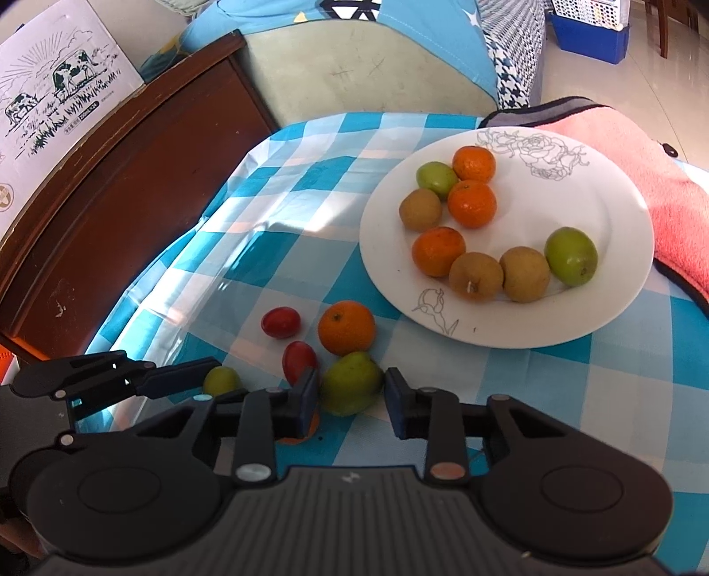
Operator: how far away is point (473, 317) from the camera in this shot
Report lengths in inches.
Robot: 6.3 in
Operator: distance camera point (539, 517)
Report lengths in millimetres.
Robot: 39 mm
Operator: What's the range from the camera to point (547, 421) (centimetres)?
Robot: 6.9 cm
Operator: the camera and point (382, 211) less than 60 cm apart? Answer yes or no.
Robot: yes
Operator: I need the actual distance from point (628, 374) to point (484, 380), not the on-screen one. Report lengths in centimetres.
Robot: 8.3 cm
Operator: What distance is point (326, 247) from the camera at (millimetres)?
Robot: 253 mm
